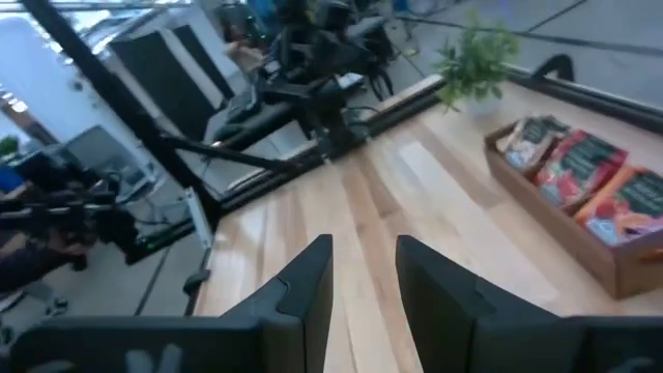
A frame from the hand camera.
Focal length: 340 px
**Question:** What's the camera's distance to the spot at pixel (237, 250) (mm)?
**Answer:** 673 mm

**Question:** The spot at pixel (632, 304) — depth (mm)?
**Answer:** 289 mm

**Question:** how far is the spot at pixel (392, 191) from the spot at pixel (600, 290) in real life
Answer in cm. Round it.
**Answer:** 32 cm

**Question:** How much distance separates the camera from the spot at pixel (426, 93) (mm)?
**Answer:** 791 mm

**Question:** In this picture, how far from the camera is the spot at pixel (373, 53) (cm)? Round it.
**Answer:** 55 cm

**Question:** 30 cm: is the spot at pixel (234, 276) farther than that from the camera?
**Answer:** Yep

